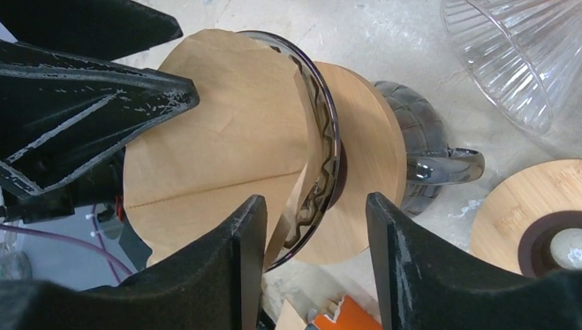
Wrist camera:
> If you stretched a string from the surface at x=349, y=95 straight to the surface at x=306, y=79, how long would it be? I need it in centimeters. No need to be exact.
6 centimeters
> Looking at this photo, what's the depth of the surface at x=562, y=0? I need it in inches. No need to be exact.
8 inches
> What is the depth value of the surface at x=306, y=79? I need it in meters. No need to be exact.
0.15 meters
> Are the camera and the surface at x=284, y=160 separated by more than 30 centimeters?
No
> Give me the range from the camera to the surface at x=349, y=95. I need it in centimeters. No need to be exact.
20 centimeters
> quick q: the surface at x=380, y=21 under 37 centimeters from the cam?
Yes
